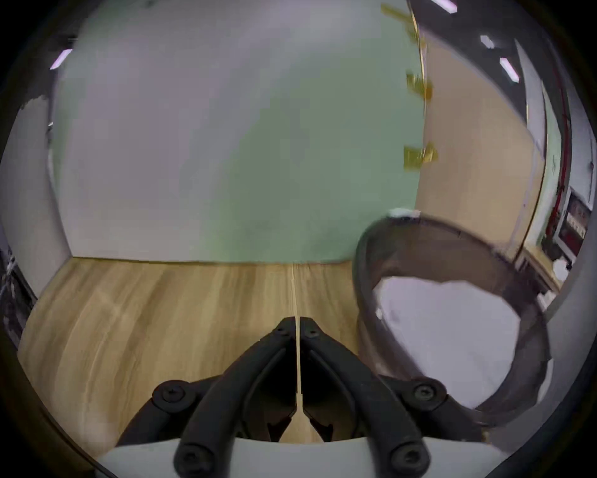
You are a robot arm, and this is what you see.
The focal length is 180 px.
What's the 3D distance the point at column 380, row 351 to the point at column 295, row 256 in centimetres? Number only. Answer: 30.0
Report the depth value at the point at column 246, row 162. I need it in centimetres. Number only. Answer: 30.5
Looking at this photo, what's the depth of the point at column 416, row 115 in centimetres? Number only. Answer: 28.4
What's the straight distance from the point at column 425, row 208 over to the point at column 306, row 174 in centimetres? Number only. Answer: 33.1
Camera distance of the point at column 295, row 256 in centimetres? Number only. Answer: 40.0
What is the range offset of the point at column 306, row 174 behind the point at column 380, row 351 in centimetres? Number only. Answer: 21.5
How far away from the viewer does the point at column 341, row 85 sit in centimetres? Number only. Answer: 25.4
